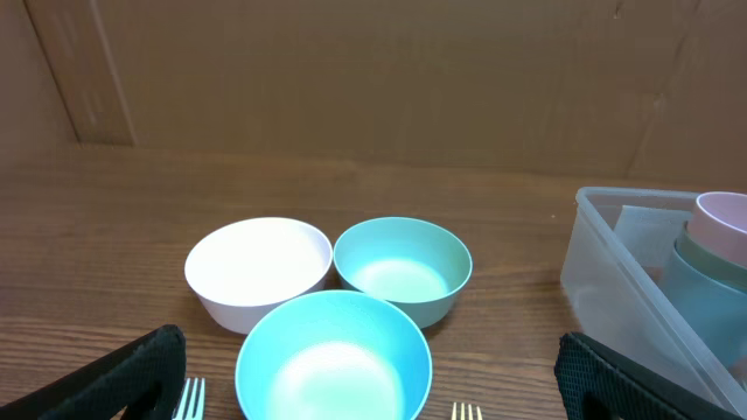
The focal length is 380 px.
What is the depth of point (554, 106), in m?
0.56
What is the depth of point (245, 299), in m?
0.34
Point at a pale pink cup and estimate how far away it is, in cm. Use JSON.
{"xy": [717, 226], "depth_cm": 24.5}
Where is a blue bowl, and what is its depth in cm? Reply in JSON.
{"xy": [333, 363], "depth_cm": 27.8}
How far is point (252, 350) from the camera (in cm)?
24.3
